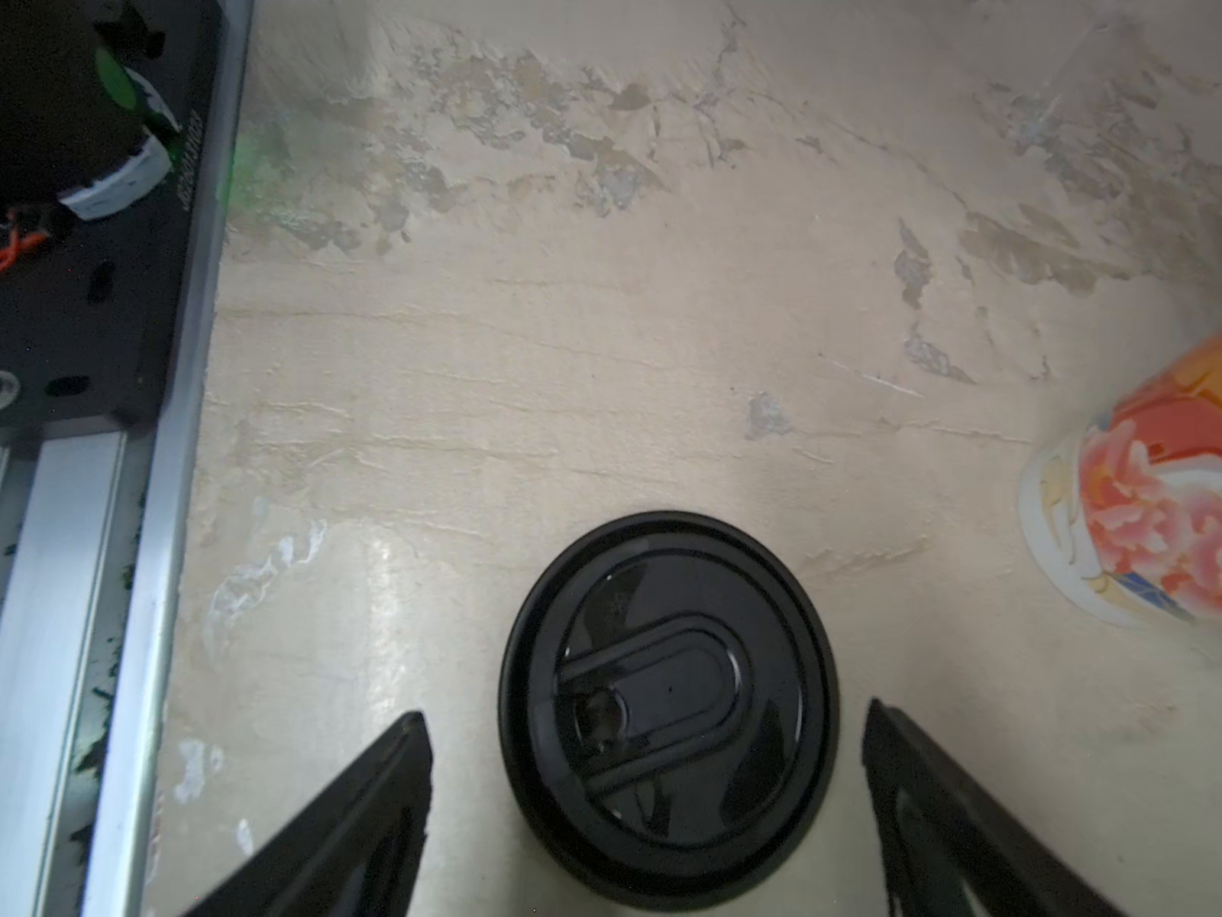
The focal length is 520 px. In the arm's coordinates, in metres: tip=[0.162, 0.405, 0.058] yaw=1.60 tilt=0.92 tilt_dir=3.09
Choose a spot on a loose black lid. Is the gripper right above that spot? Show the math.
Loose black lid: pixel (672, 792)
Going straight down, the gripper lands at: (640, 743)
Gap right in the picture ≈ 0.008 m
Gap up in the picture ≈ -0.009 m
Picture right, in the arm's axes = (cos(yaw), sin(yaw)) = (cos(1.60), sin(1.60)) = (-0.029, 1.000)
Picture up, in the arm's axes = (-sin(yaw), cos(yaw)) = (-1.000, -0.029)
Move = gap right × picture right + gap up × picture up = 0.008 × (-0.029, 1.000) + (-0.009) × (-1.000, -0.029) = (0.009, 0.008) m
Target = tip + move = (0.162, 0.405) + (0.009, 0.008) = (0.171, 0.413) m
Distance to move = √(0.009² + 0.008²) = 0.012 m
Lined up (within 0.02 m)? 0.012 < 0.02, so yes
